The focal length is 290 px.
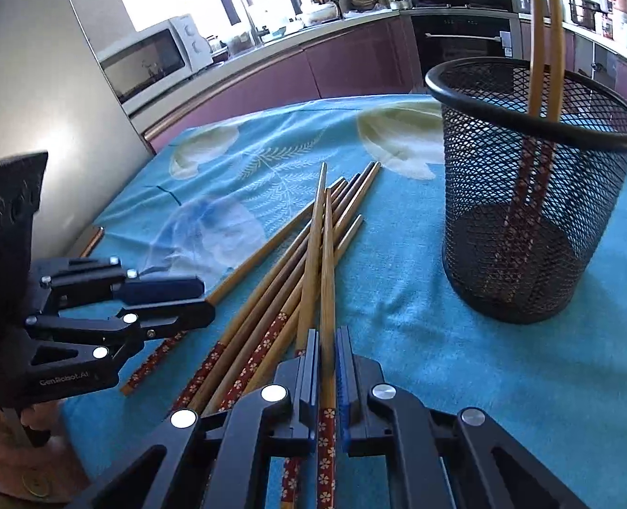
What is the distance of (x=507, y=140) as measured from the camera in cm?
6.4

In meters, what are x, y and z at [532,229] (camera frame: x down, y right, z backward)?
(-0.009, 0.071, -0.075)

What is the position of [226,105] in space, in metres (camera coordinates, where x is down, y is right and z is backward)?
(-0.420, -0.246, -0.708)

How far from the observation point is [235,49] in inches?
45.66

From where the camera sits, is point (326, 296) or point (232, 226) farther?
point (232, 226)

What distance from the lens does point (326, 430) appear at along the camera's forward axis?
0.099 m

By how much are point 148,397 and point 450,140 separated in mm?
198

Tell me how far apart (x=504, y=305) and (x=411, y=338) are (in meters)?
0.045

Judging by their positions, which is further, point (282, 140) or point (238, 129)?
point (238, 129)

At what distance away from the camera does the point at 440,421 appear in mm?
65

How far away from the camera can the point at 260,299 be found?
15.6cm

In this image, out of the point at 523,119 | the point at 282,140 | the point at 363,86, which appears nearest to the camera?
the point at 523,119

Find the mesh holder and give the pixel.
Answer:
(535,205)

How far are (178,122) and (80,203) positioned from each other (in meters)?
0.329

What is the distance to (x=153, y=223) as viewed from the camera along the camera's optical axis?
0.904 ft

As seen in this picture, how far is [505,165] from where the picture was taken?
6.9cm

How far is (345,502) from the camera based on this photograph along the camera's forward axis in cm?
8.0

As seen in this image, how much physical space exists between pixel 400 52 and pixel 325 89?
124.9 centimetres

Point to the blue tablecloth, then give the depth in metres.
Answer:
(417, 365), 0.111 metres
